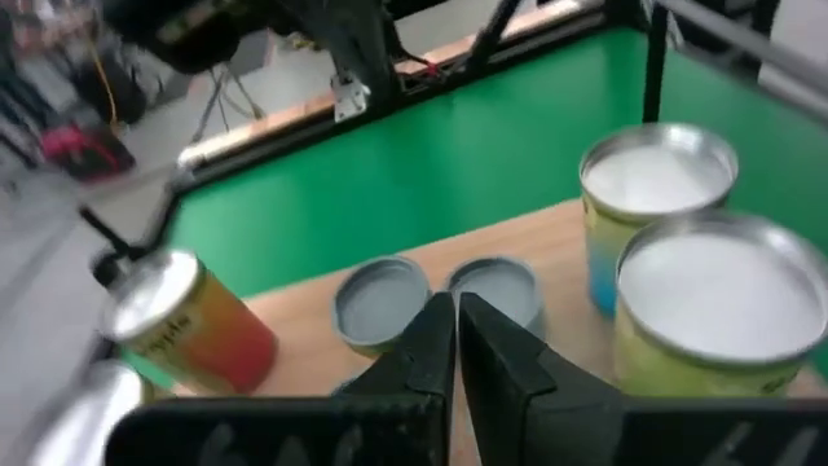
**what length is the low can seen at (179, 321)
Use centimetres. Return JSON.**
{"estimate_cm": 11.4}

